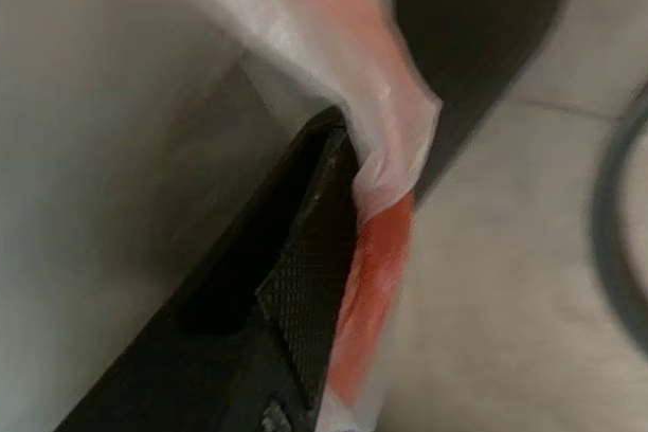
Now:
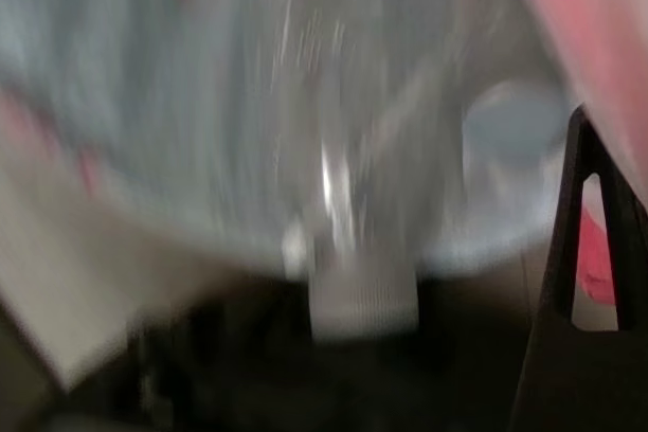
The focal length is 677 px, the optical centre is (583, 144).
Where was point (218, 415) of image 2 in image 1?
out of view
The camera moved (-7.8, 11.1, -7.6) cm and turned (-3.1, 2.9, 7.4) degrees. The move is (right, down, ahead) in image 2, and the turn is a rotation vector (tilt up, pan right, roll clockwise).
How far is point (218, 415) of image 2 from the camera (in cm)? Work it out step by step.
Match in image 1: out of view, so can't triangulate
Depth ≈ 41.8 cm
